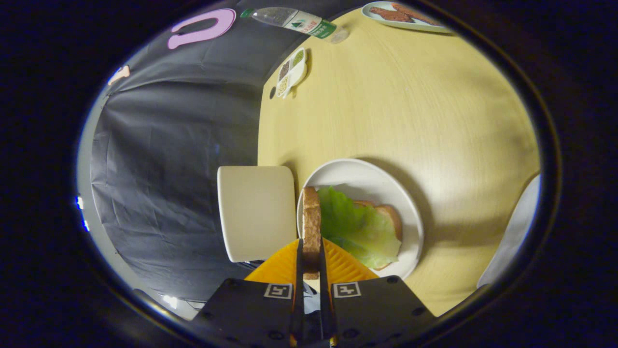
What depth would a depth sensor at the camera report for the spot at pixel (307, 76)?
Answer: ~29.8cm.
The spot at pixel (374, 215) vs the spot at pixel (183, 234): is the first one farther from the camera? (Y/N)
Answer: N.
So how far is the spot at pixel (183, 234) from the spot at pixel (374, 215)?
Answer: ~100.8cm.
